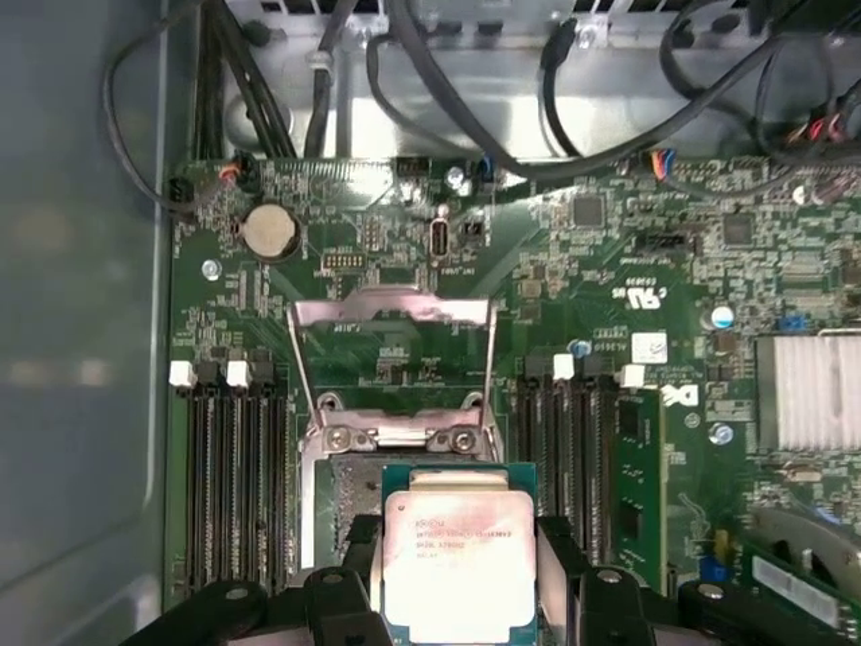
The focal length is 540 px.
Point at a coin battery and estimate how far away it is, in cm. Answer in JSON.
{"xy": [273, 232], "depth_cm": 20.2}
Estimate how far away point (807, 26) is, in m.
0.160
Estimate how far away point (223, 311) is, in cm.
20.6
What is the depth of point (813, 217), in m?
0.206
